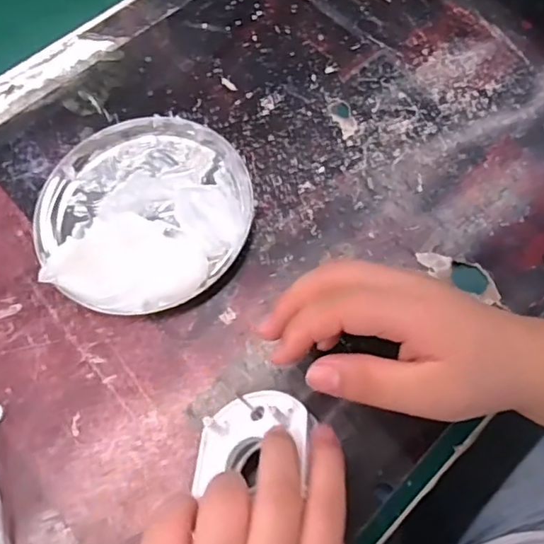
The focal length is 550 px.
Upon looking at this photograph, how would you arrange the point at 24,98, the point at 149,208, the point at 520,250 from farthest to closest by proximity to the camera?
the point at 24,98 → the point at 149,208 → the point at 520,250

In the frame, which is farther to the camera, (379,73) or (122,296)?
(379,73)

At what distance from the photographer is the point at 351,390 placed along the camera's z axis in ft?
0.783

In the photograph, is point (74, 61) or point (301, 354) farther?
point (74, 61)

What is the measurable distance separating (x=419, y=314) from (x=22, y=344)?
230mm

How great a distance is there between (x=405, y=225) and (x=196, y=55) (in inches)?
7.79

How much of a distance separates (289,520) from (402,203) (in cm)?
19.5

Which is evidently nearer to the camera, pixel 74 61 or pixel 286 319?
pixel 286 319

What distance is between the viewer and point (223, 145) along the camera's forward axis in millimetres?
356

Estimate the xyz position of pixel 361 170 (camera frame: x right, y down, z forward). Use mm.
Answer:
(59, -67, 347)

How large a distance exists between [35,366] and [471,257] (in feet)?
0.847

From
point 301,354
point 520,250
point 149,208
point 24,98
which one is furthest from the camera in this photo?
point 24,98

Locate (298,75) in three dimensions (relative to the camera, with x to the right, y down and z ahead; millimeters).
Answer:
(19, -141, 378)

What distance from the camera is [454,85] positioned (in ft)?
1.188

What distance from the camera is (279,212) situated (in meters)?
0.346

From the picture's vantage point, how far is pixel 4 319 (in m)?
0.343

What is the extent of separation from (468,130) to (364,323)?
185 millimetres

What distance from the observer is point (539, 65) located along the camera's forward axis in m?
0.360

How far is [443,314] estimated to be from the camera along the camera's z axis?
0.235m

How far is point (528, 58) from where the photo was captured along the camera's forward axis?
0.363 meters

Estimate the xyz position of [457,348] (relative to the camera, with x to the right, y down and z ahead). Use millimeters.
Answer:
(81, 33, 232)

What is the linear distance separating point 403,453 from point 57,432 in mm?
184

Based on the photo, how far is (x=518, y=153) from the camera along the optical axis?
1.108ft
